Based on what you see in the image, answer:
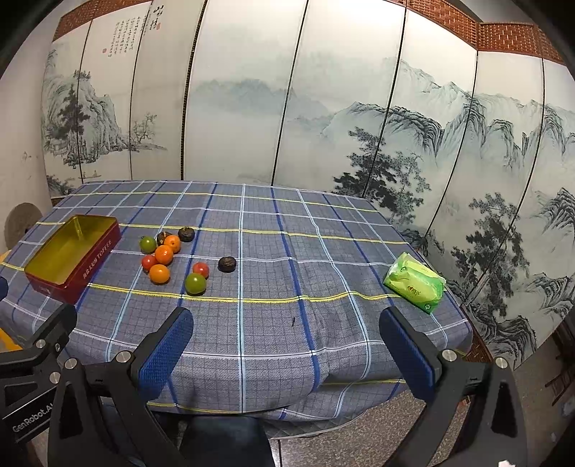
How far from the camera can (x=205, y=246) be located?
18.61 inches

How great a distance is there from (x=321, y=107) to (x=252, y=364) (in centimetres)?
107.5

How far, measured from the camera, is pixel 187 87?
31.75 inches

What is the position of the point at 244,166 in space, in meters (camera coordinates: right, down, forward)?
(-0.218, -0.410, 1.100)

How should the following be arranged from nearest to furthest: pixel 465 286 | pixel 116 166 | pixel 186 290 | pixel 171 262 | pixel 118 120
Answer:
pixel 186 290 < pixel 171 262 < pixel 465 286 < pixel 118 120 < pixel 116 166

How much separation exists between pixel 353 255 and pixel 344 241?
0.065 metres

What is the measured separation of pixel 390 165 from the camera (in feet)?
3.357

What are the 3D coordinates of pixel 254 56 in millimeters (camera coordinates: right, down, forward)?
(-148, -894, 765)

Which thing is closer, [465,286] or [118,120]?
[465,286]

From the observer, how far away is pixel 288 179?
3.807 feet

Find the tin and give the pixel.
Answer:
[68, 255]

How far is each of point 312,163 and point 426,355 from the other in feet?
3.713

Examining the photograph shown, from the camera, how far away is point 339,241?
0.588 meters

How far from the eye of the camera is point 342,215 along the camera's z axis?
74.0 cm

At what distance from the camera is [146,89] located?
0.842 metres

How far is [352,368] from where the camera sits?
0.294 m

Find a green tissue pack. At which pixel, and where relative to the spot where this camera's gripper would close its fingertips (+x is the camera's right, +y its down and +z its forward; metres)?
(415, 282), offset (0.276, 0.045, 0.282)

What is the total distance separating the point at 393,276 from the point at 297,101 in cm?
91.6

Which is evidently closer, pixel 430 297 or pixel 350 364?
pixel 350 364
